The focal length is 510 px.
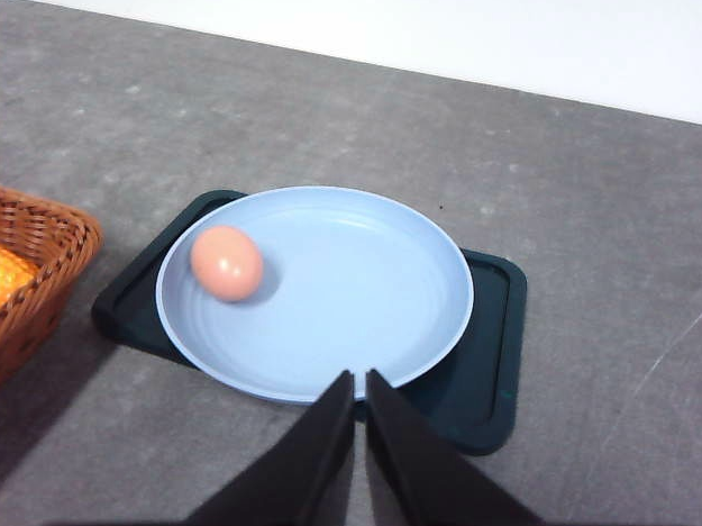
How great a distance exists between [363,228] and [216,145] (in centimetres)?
19.7

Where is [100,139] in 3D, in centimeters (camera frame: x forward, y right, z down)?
(48.7, -23.7, -11.7)

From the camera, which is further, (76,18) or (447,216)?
(76,18)

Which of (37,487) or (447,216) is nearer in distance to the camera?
(37,487)

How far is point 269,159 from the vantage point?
48.2 centimetres

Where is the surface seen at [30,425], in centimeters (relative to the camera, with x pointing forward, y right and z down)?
(26.9, -16.8, 8.5)

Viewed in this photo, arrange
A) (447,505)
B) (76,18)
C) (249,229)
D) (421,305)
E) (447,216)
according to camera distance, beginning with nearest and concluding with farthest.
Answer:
(447,505) → (421,305) → (249,229) → (447,216) → (76,18)

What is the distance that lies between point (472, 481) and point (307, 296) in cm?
27.0

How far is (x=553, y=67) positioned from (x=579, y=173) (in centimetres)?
18.7

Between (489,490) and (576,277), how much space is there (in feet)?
1.140

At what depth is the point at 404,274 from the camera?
0.354 meters

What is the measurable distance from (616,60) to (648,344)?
1.294 feet

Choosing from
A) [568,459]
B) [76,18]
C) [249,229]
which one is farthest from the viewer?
[76,18]

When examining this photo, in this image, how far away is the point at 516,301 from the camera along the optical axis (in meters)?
0.350

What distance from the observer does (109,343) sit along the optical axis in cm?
31.3

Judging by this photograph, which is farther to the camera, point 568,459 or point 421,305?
point 421,305

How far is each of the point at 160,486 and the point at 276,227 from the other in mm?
191

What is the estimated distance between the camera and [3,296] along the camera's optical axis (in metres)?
0.285

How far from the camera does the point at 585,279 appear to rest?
0.383 m

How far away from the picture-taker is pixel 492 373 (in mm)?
307

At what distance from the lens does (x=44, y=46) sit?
0.643m

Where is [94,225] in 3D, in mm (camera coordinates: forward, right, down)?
(302, -150, -22)

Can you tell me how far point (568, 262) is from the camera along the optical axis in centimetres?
39.6
